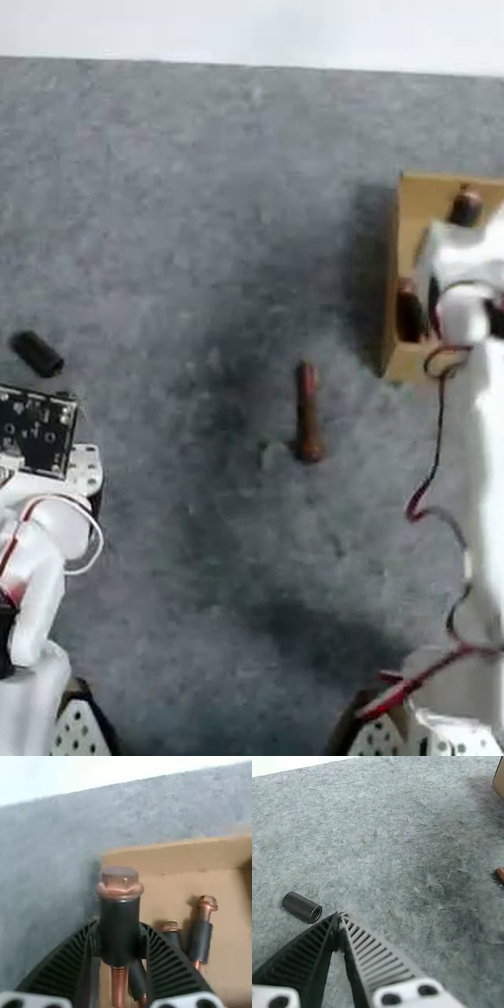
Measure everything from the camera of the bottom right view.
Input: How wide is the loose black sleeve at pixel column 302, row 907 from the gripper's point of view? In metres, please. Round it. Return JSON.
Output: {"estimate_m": 0.02}
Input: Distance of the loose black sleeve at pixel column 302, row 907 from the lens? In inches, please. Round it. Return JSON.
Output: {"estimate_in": 8}
